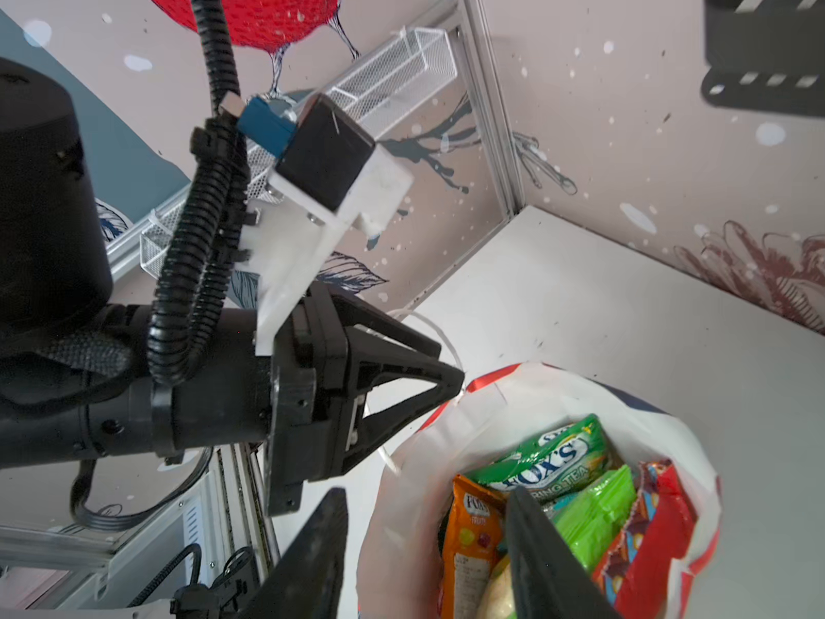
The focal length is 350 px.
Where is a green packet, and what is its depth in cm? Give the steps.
Position in the image: (560, 460)
Endpoints: (492, 488), (607, 443)
Size in the image = sqrt((607 - 492)**2 + (488 - 443)**2) = 123 px
Physical size ~ 10.7 cm
Distance from the camera = focal length * physical size / size in the image = 350 * 10.7 / 123 = 30.4 cm
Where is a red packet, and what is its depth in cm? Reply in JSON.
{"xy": [653, 540], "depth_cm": 21.8}
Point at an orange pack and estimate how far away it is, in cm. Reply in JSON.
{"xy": [474, 534], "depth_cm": 29.3}
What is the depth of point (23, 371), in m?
0.111
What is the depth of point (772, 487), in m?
0.350
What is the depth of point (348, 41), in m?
0.482
